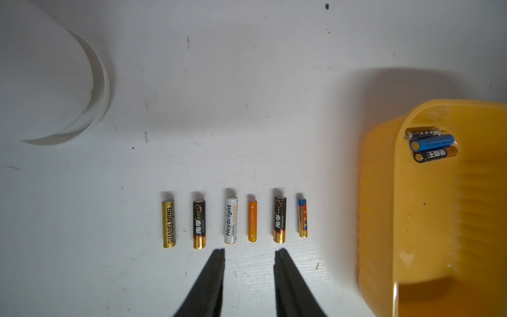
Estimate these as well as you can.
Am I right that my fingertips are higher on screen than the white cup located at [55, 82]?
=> No.
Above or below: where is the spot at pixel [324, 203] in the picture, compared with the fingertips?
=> Above.
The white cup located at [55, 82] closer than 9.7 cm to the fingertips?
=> No.
